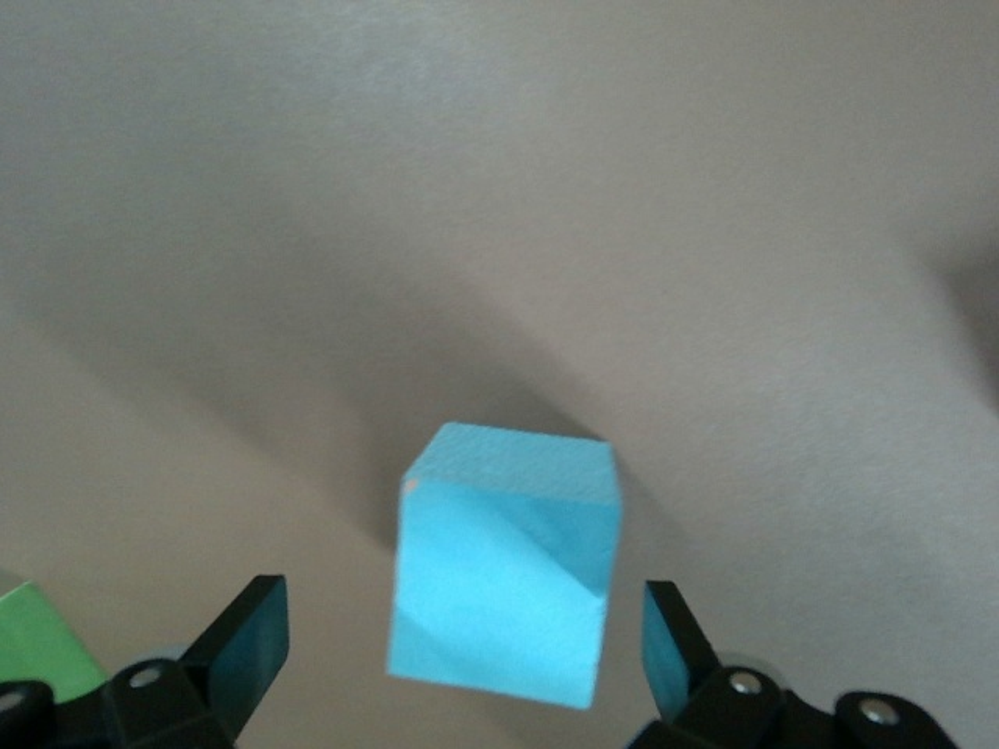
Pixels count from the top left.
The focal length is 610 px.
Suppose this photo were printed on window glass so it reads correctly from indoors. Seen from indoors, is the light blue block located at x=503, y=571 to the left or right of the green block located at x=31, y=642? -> Right.
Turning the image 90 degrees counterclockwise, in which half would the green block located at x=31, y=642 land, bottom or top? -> Bottom.
